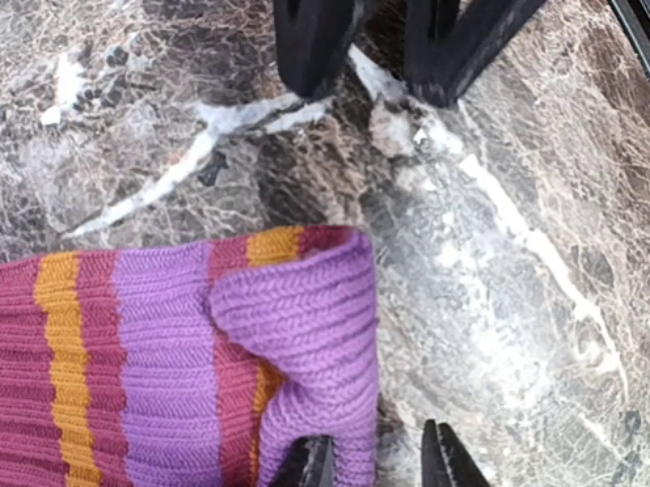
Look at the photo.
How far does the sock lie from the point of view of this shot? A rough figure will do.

0.08 m

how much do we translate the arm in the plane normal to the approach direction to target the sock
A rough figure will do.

0.05 m to the left, then 0.02 m up

